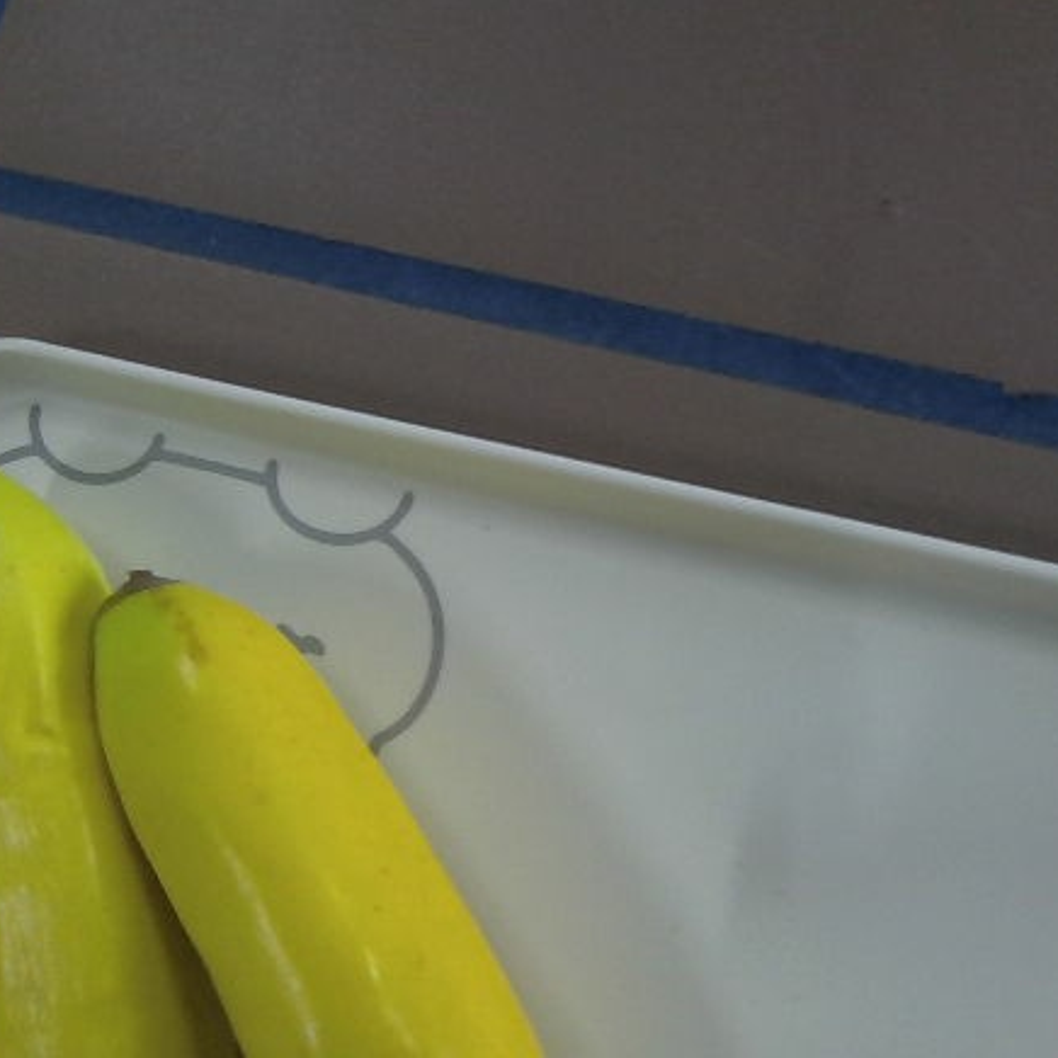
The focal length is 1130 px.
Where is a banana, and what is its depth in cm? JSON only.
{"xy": [336, 935], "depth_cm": 16.8}
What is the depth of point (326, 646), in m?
0.22
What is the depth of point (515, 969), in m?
0.20
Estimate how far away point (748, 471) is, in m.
0.21
